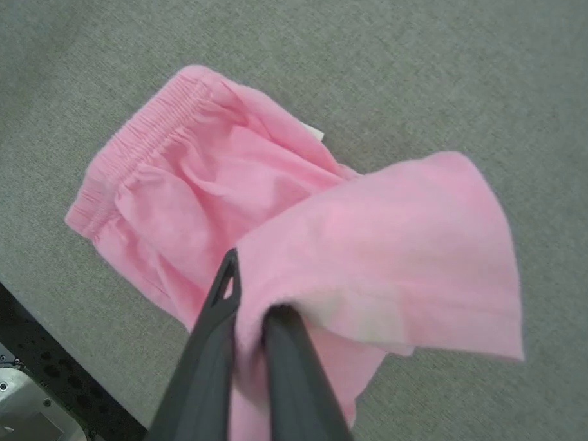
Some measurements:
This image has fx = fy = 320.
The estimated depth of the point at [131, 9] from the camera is 7in.
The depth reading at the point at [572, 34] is 10in.
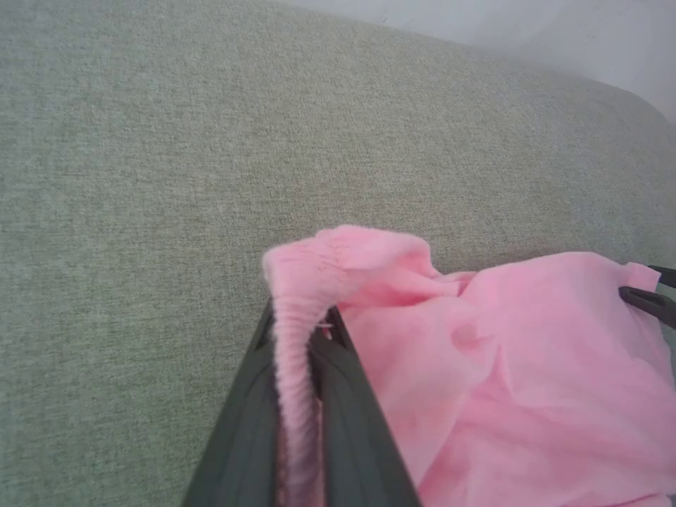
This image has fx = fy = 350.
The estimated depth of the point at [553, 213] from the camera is 10in.
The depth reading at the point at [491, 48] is 18in.
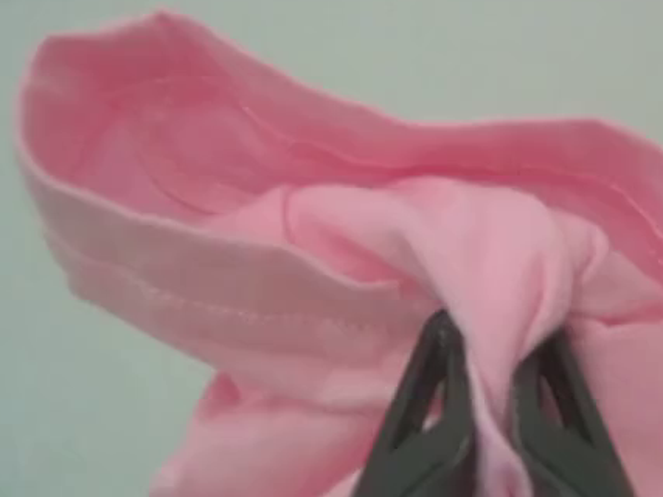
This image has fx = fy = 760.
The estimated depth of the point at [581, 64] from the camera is 16in.
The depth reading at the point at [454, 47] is 17in.
